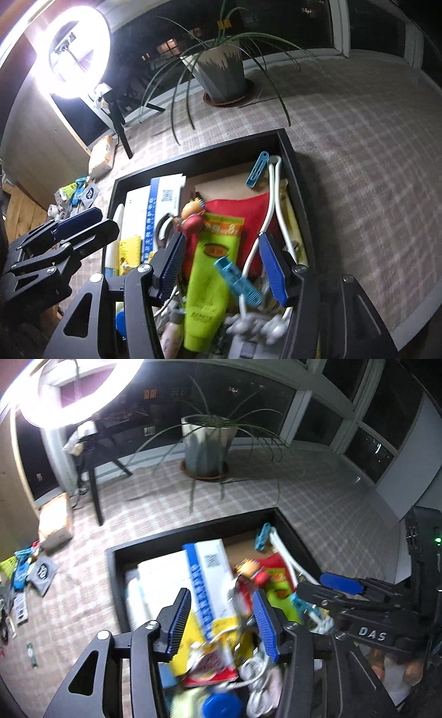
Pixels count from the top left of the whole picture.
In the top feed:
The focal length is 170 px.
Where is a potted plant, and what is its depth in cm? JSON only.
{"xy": [221, 75], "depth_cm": 29.5}
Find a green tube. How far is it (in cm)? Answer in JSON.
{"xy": [210, 276], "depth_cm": 15.2}
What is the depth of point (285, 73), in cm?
36.2
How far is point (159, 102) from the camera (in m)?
0.47
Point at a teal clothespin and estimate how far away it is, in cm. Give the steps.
Pixel: (258, 170)
Opposite edges: (249, 187), (267, 151)
Size in pixels = √((267 − 249)² + (187 − 151)²) = 40 px
Actual size ≈ 5.8 cm
Depth = focal length × actual size / size in pixels = 170 × 5.8 / 40 = 24.6 cm
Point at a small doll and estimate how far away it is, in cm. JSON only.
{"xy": [190, 214], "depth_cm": 18.3}
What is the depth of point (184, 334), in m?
0.13
